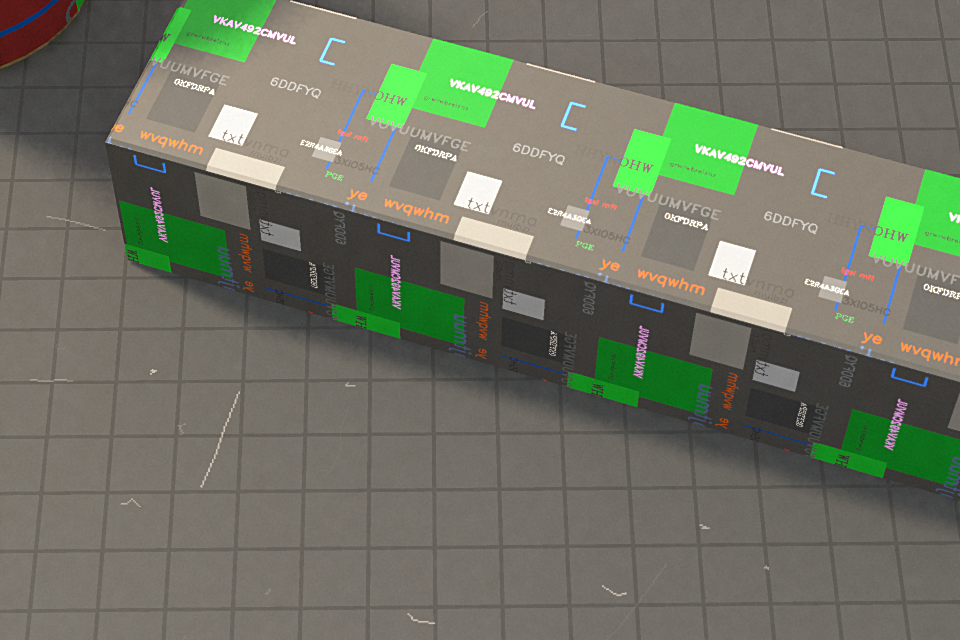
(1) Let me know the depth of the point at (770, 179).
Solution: That's 18.2 in.
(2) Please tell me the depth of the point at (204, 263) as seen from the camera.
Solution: The point at (204, 263) sits about 19.3 in away.
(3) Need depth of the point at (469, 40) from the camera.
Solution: Around 21.1 in.
